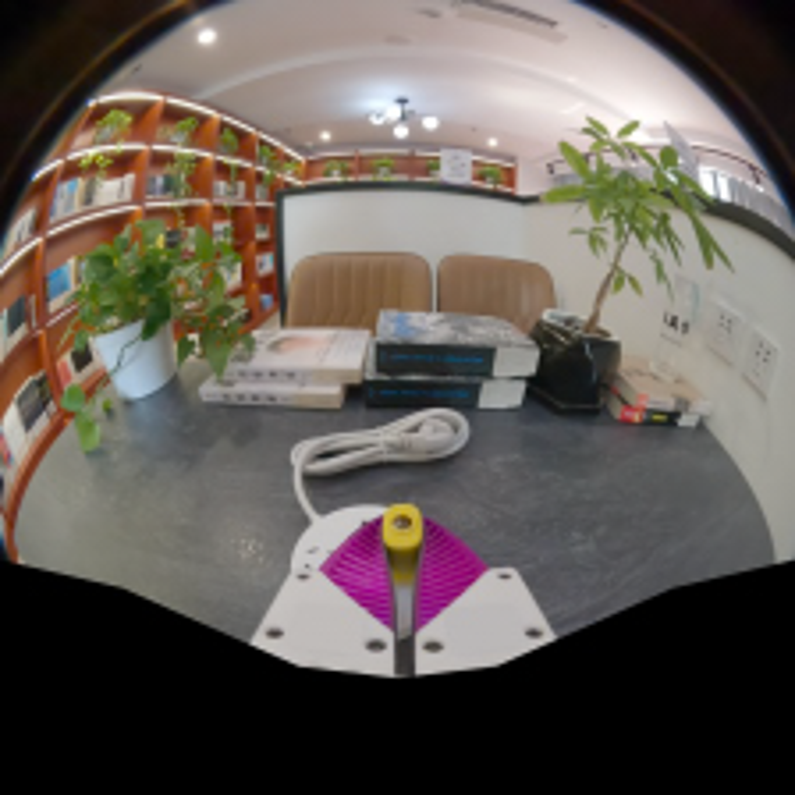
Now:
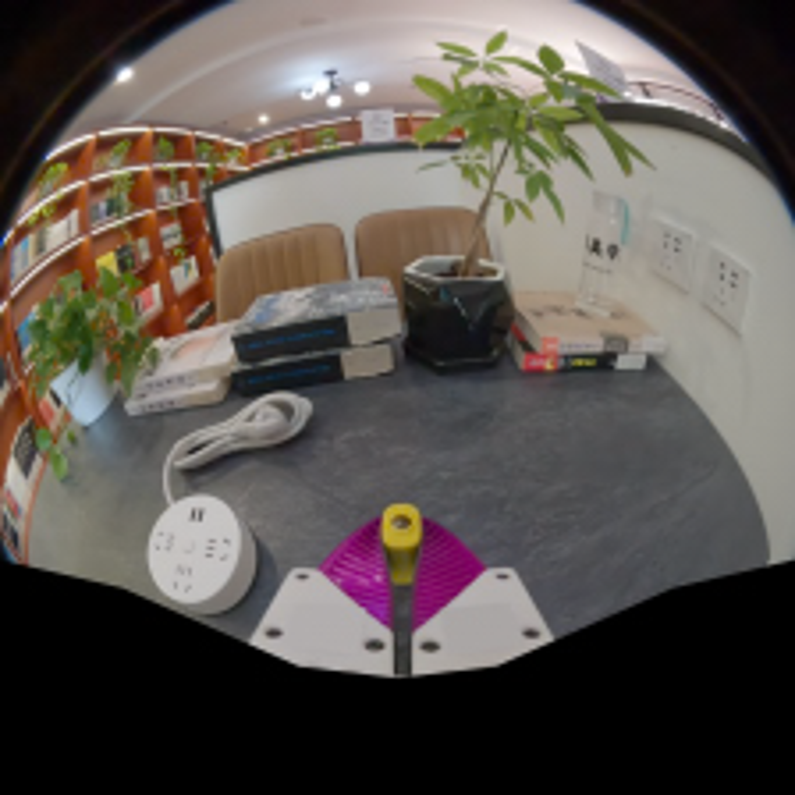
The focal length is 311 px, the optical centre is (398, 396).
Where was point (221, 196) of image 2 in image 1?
[292, 203]
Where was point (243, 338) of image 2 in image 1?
[388, 348]
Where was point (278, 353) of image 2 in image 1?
[420, 370]
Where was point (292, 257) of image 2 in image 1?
[377, 280]
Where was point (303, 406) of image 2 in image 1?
[464, 425]
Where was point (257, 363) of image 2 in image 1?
[395, 376]
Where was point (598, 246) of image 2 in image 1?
[675, 322]
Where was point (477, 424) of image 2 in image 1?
[599, 459]
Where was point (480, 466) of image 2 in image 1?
[610, 491]
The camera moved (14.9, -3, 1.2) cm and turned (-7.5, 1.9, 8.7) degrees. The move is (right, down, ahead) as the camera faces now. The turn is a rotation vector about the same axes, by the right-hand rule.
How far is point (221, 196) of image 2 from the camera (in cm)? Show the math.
Match in image 1: (292, 203)
Lens distortion: too large to triangulate
Estimated depth ≈ 101.9 cm
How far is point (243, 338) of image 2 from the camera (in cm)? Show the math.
Match in image 1: (388, 348)
Lens distortion: too large to triangulate
Estimated depth ≈ 33.0 cm
